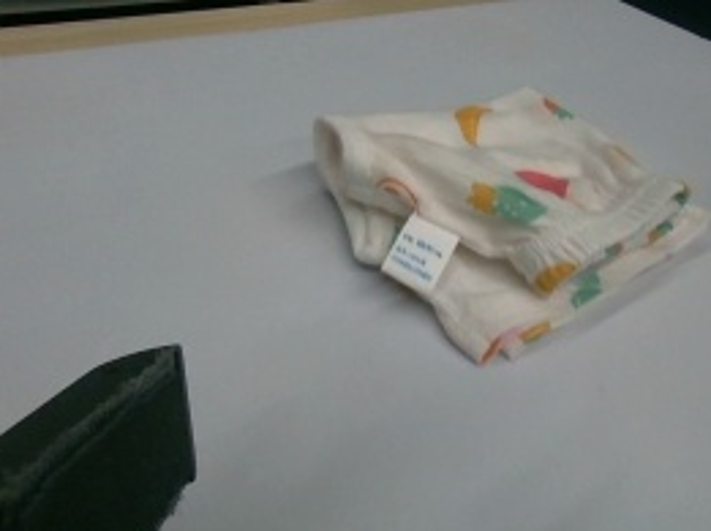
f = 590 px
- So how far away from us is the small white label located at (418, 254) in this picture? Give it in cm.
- 22.2 cm.
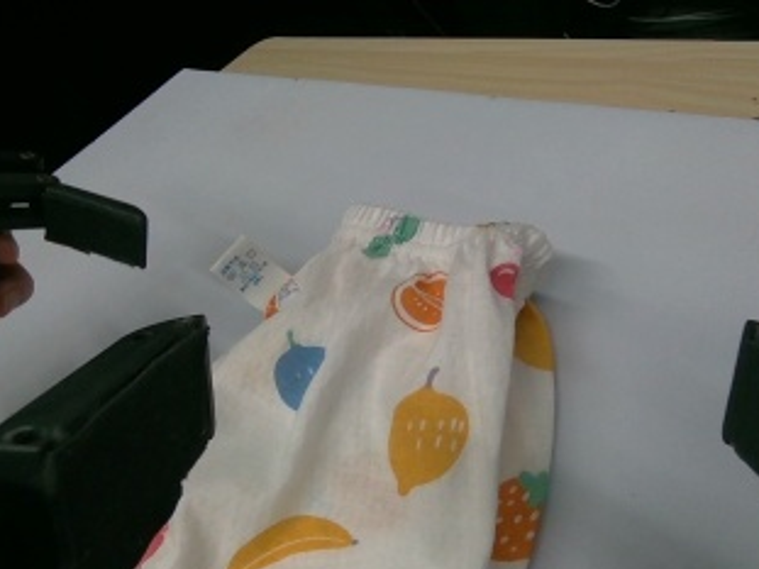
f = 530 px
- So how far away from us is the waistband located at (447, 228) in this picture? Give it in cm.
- 21.3 cm.
